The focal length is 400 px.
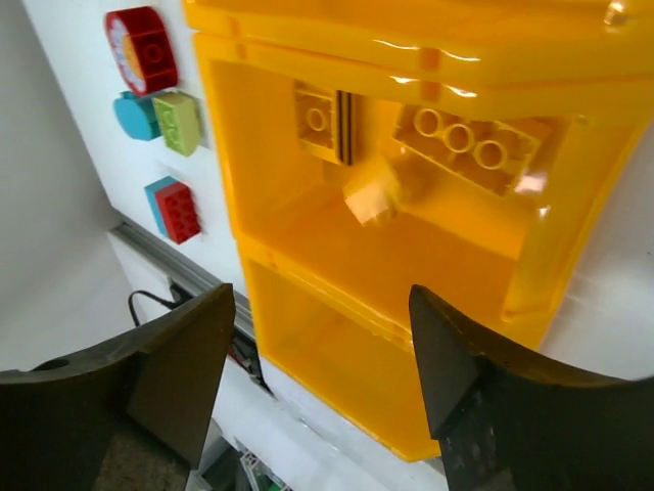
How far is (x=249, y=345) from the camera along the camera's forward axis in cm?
55.8

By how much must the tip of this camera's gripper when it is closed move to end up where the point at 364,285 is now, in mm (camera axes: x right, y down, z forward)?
(20, 3, 57)

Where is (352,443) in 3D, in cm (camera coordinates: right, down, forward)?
(2.0, 25.1, 49.9)

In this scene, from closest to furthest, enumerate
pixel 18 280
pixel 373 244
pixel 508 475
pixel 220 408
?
pixel 508 475
pixel 373 244
pixel 18 280
pixel 220 408

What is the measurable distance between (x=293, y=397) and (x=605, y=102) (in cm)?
50.8

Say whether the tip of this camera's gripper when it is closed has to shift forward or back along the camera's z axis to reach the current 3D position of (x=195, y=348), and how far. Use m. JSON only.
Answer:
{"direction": "back", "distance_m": 0.041}

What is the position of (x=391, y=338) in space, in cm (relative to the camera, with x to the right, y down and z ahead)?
(2.8, 4.7, 19.9)

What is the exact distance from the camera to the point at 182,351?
100mm

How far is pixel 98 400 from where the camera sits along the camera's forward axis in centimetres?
6.5

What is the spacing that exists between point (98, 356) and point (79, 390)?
0.023 metres

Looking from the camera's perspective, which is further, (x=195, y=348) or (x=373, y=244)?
(x=373, y=244)

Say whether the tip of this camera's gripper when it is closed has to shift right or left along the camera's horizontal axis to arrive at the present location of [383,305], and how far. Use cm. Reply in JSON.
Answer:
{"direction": "right", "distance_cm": 2.9}

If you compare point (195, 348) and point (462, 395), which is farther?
point (195, 348)

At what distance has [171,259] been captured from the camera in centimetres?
61.6

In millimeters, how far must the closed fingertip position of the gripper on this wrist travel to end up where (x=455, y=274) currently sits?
92

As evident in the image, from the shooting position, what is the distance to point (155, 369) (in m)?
0.086

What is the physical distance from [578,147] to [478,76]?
1.99 inches

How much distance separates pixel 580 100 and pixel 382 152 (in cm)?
12.4

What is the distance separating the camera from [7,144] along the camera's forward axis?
0.551 metres

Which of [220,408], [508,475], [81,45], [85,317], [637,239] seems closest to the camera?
[508,475]

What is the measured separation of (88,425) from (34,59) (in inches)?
25.88

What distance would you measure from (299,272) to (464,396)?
0.148 meters

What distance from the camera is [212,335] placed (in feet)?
0.403

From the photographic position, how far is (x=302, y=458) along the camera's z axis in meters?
0.686

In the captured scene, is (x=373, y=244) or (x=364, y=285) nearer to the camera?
(x=364, y=285)

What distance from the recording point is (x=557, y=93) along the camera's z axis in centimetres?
11.6

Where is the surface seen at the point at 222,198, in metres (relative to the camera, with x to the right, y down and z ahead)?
(-0.114, -0.044, 0.401)
